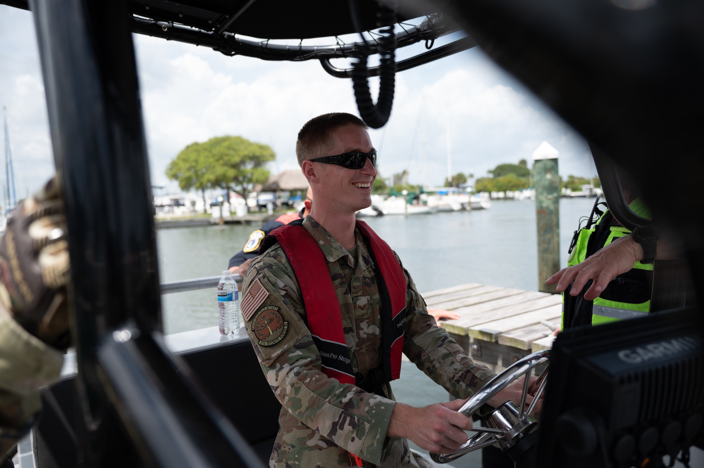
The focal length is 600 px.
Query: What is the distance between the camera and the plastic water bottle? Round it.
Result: 2.0m
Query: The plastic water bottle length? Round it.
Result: 0.2m
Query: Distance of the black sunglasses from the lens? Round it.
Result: 1.5m
